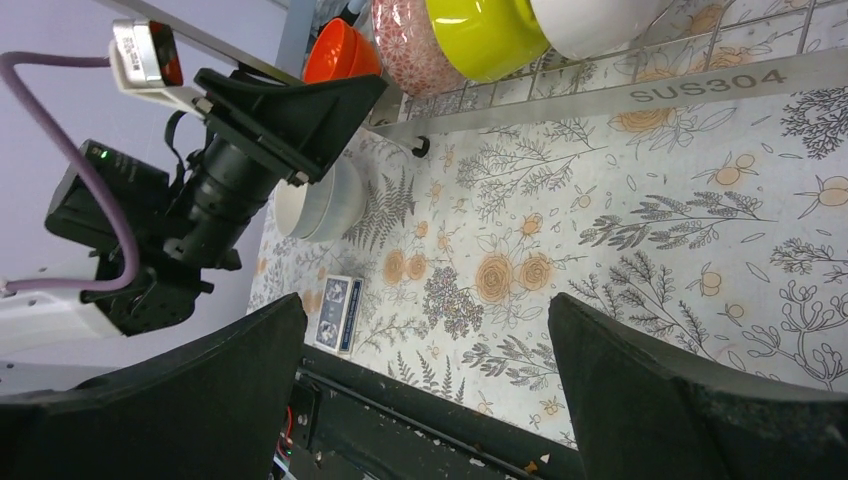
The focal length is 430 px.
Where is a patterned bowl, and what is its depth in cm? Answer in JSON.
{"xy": [416, 64], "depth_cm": 32.2}
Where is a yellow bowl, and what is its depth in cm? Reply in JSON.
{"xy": [490, 35], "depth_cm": 27.0}
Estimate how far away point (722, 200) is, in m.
0.242
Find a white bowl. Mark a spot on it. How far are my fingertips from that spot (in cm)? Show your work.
Where the fingertips would meet: pixel (425, 298), depth ~ 14.9 cm
White bowl: pixel (345, 209), depth ~ 50.9 cm
Forward = object depth - fingertip depth = 50.9 - 14.9 = 36.0 cm
Right of the fingertips ~ -9.6 cm
Down from the fingertips ~ -6.0 cm
Straight-line distance = sqrt(forward**2 + right**2 + down**2) = sqrt(36.0**2 + (-9.6)**2 + (-6.0)**2) = 37.7 cm
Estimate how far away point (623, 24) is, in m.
0.229
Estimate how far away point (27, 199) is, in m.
0.664
